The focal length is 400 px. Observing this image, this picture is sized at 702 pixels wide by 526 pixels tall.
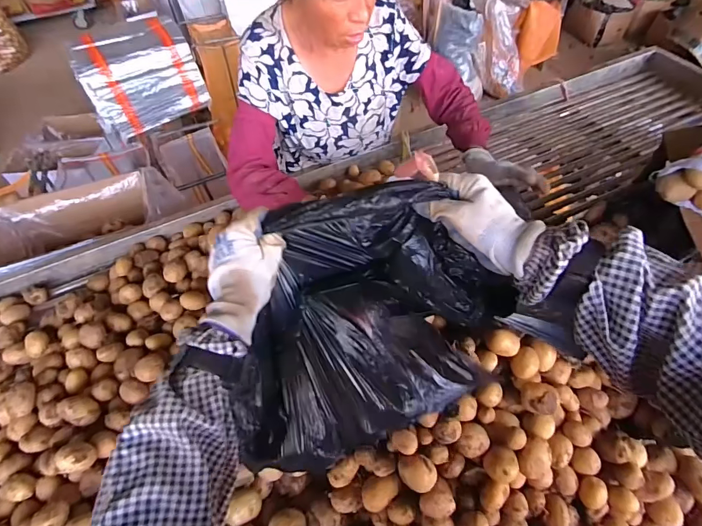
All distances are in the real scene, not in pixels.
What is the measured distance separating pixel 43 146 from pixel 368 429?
2.52 m

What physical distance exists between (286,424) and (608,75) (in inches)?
49.67

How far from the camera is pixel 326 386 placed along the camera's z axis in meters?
0.50

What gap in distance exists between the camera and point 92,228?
47.75 inches

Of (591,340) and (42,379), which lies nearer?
(591,340)

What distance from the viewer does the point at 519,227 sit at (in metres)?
0.34

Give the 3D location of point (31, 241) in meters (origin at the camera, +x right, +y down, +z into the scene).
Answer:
(-0.875, -0.058, 1.134)

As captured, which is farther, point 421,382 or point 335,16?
point 335,16

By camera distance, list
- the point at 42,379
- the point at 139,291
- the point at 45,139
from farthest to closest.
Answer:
the point at 45,139 > the point at 139,291 > the point at 42,379

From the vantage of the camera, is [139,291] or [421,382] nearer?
[421,382]

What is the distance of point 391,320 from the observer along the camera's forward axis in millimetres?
506

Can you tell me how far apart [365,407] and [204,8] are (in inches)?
88.18

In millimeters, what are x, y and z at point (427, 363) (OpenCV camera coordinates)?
(100, 130, 517)

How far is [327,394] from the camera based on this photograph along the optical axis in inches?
19.63

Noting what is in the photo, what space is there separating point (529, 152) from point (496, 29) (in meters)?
1.45

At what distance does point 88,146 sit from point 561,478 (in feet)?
8.72

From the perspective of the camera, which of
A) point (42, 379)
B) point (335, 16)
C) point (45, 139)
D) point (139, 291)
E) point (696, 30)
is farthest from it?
point (45, 139)

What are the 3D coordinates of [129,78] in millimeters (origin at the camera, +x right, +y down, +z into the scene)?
(-1004, -838, 1861)

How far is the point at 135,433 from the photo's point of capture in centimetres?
32.5

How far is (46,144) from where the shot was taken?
2204 millimetres

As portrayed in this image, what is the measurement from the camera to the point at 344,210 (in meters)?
0.38

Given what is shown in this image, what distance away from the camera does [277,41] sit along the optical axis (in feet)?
2.42

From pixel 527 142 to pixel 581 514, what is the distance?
914 millimetres
